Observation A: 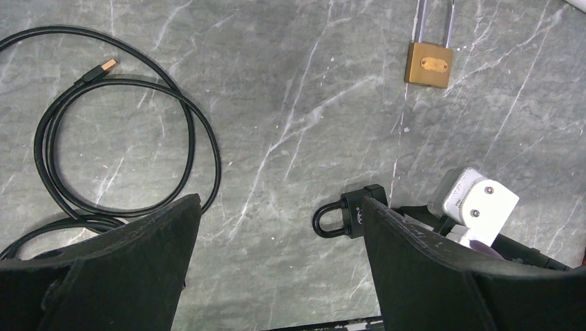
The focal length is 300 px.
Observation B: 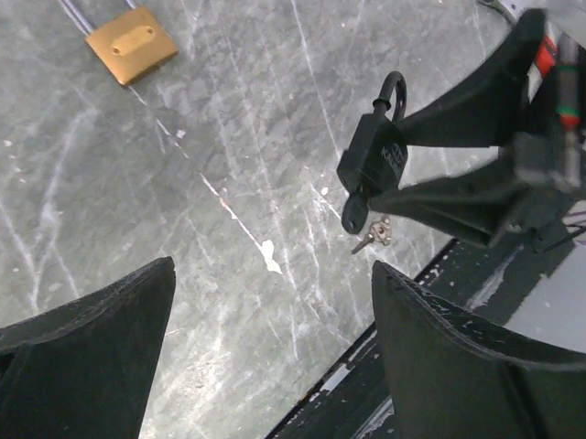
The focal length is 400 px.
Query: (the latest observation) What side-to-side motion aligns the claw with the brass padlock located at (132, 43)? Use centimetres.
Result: 12.1 to the left
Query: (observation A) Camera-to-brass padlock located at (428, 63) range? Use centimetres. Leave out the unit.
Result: 34.3
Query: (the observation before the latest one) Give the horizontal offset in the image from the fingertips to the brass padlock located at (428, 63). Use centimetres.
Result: 16.2 to the right
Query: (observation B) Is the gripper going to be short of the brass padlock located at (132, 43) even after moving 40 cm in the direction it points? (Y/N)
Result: N.
